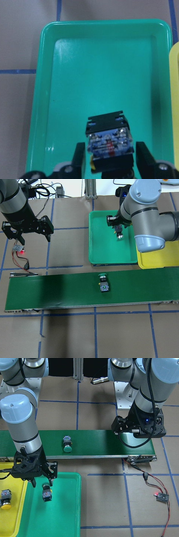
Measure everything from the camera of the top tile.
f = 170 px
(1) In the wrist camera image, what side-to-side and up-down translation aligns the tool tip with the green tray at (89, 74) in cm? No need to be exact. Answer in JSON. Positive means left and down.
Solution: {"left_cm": 3, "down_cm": -7}
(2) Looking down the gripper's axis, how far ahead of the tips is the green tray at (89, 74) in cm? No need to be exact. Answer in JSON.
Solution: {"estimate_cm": 19}
